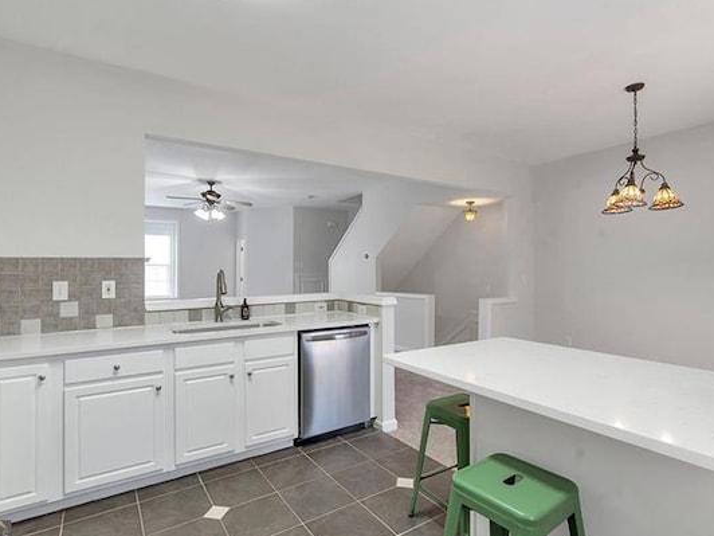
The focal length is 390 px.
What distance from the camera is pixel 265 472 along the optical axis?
2.53 m

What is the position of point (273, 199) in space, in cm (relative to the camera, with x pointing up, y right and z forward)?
(121, -149, 686)

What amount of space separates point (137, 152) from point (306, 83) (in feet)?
4.03

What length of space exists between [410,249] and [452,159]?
8.70ft

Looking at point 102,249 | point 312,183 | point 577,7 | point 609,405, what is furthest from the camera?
point 312,183

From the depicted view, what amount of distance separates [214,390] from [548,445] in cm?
194

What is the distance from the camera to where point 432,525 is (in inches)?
78.8

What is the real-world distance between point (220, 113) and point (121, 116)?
2.08 feet

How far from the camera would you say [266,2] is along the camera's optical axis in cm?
186

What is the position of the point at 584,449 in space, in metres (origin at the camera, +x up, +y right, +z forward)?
(-0.62, 0.78, 1.35)

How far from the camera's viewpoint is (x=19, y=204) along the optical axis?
227 cm

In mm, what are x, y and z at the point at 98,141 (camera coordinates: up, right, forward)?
(802, -1640, 2454)

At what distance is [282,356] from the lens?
2.79 m

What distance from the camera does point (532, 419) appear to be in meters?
1.49

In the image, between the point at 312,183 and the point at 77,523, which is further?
the point at 312,183

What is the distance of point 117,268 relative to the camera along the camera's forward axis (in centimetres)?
253

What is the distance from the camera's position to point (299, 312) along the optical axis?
3.55 m

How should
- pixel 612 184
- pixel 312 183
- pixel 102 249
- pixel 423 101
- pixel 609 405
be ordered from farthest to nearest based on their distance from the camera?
pixel 312 183
pixel 612 184
pixel 423 101
pixel 102 249
pixel 609 405

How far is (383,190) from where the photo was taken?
18.7 feet

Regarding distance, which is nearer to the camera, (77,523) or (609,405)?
(609,405)

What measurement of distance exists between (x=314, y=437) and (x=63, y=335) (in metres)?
1.80

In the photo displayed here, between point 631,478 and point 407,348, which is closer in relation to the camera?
point 631,478

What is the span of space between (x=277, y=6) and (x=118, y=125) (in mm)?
1353
